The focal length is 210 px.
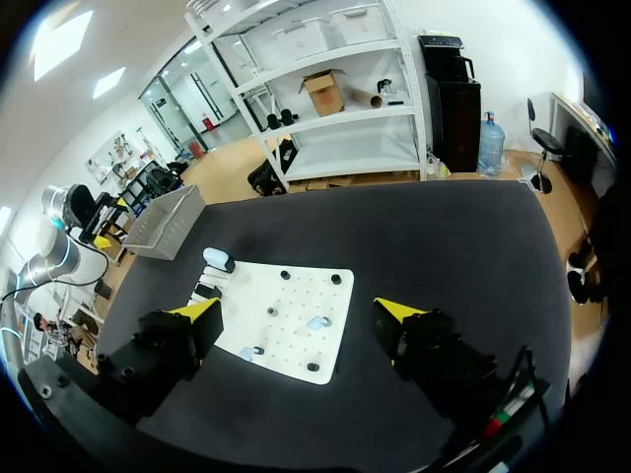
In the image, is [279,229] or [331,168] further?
[331,168]

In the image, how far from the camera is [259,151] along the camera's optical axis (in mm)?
2809

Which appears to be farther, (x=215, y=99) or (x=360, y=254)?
(x=215, y=99)

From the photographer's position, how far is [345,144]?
170.3 centimetres

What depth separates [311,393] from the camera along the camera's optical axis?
0.633 feet

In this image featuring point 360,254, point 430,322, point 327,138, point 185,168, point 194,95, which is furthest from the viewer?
point 185,168

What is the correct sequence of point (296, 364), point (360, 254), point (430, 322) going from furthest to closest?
point (360, 254), point (296, 364), point (430, 322)

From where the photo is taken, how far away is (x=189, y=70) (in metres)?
2.567

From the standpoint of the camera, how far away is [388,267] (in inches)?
10.59

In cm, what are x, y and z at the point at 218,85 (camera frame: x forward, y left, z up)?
(284.1, 151.4, 258.7)

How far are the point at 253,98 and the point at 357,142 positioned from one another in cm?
196.3

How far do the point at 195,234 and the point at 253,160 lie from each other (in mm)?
2372

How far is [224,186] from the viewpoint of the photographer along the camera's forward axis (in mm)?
2459

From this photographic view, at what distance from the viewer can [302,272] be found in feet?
1.023

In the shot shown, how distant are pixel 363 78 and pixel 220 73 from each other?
41.36 inches

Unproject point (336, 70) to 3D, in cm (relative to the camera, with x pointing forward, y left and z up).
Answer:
(109.9, -22.7, 108.3)

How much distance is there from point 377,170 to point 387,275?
1.287 m

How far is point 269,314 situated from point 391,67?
1.731 metres

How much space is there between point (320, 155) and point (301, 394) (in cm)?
177.3

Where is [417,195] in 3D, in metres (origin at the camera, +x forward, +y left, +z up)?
(0.328, -0.203, 0.061)

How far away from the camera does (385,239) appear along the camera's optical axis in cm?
29.9

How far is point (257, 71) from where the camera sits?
117.0 centimetres

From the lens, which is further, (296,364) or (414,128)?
(414,128)
